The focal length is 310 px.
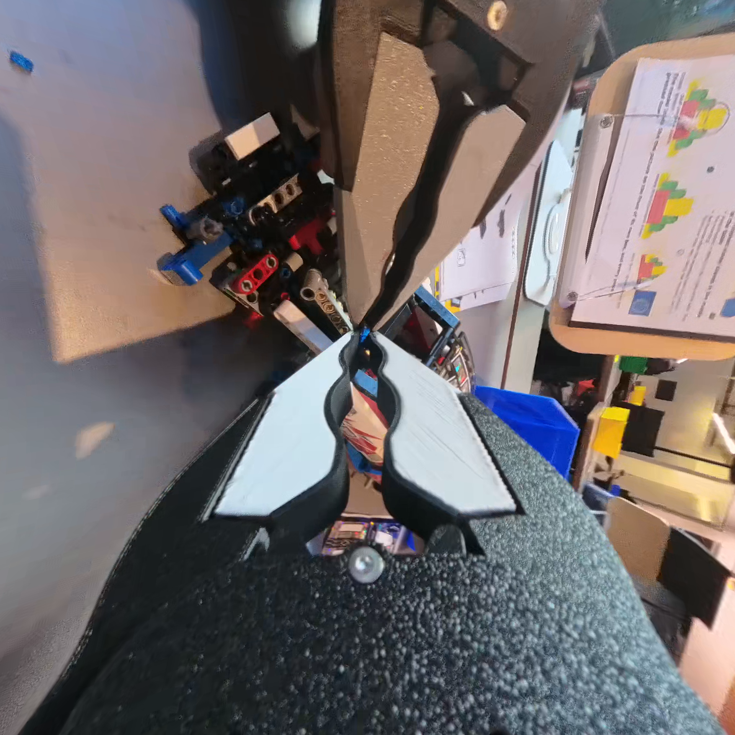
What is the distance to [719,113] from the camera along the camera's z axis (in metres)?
0.33

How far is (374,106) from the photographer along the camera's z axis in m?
0.10

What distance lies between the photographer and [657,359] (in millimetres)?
2336

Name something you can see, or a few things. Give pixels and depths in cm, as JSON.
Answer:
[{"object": "printed sheet", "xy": [656, 199], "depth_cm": 36.3}]

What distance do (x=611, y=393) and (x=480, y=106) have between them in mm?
1863

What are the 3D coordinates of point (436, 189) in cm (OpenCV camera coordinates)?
(2.7, -6.9, 11.9)

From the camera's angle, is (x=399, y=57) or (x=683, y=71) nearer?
(x=399, y=57)

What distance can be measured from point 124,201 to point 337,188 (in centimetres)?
8.4

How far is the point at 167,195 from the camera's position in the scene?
12.9cm

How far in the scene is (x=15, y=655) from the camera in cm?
12.1

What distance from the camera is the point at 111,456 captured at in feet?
0.43

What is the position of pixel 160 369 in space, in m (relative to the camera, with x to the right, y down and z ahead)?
(-0.094, 0.001, 0.140)

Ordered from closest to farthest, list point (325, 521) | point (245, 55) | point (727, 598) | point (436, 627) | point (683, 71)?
point (436, 627) → point (325, 521) → point (245, 55) → point (683, 71) → point (727, 598)

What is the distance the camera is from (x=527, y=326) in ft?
1.73

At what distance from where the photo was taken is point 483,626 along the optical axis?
4.5cm

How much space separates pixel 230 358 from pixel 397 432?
4.51 inches

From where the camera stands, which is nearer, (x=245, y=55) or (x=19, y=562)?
(x=19, y=562)

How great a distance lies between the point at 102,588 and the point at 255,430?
0.13m
